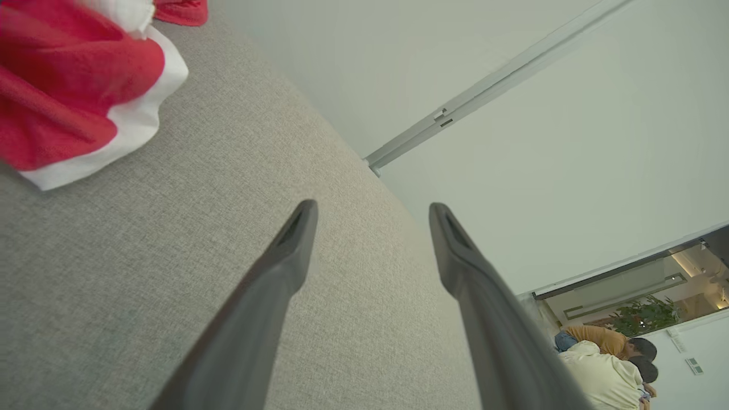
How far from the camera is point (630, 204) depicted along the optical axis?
87.4 cm

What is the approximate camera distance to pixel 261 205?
22.3 centimetres

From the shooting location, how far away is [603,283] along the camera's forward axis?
3440 mm

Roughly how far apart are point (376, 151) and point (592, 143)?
1.950 feet

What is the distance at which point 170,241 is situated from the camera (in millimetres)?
159

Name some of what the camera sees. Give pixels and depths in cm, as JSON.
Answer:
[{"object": "garment", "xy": [68, 86], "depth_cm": 11.1}]

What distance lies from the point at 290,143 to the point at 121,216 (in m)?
0.173

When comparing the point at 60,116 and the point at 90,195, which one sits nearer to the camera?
the point at 60,116

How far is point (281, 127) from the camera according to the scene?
0.980 feet

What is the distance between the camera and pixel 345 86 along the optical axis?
2.182ft

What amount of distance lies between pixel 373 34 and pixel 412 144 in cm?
29.1

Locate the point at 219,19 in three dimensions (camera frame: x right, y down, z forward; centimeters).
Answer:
(-16.7, -20.5, 31.5)

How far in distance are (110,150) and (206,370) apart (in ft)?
0.439

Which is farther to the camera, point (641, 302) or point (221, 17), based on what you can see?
point (641, 302)

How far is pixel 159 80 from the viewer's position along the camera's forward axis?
0.133 metres

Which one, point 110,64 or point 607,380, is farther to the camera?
point 607,380

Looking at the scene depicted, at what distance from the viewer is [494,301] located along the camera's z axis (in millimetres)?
64

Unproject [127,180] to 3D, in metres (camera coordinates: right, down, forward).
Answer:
(-0.135, -0.009, 0.154)
